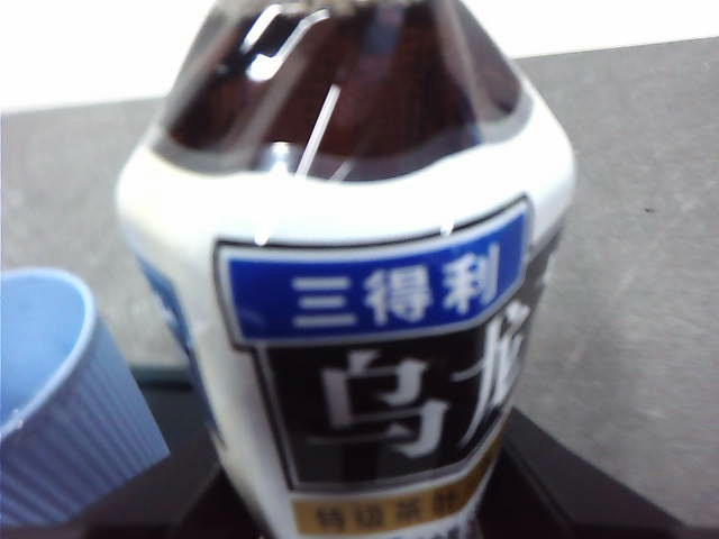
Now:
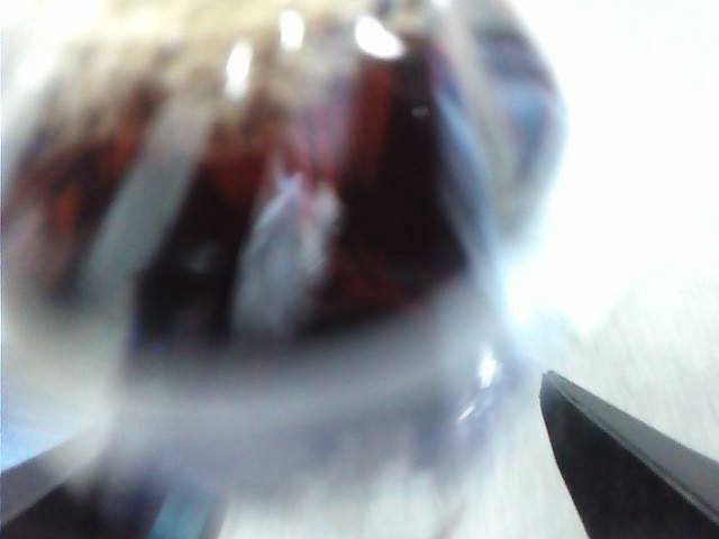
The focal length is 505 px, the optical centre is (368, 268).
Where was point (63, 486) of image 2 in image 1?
on the gripper
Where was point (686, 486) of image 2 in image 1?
on the gripper
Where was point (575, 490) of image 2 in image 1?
on the gripper
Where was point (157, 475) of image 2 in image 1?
on the gripper
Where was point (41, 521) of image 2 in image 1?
on the gripper
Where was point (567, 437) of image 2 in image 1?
on the gripper
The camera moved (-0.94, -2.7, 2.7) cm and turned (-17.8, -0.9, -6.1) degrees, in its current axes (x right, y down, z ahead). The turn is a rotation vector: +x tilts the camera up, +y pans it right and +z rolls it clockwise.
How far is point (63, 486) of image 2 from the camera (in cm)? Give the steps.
Match in image 1: it moves with the camera, so can't triangulate
Estimated depth ≈ 7.7 cm
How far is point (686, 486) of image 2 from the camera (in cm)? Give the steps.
Match in image 1: it moves with the camera, so can't triangulate
Estimated depth ≈ 7.4 cm
